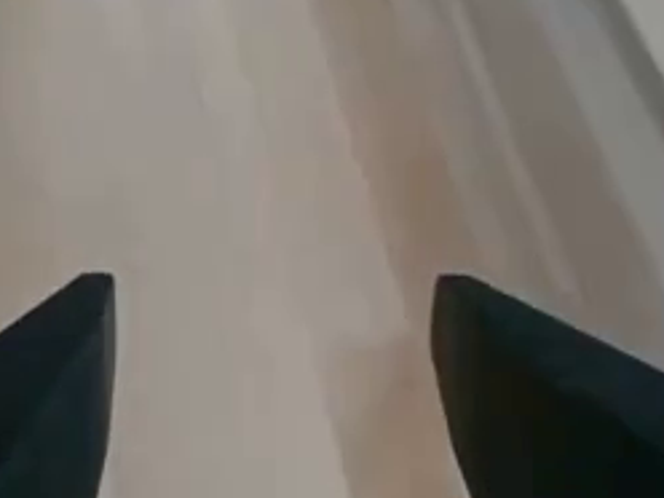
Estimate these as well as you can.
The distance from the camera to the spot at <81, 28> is 41.6 centimeters.
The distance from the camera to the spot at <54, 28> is 41.1 centimeters.
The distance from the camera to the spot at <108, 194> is 38.2 centimeters.
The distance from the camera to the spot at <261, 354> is 37.3 centimeters.
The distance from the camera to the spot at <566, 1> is 53.8 centimeters.
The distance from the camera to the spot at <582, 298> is 44.1 centimeters.
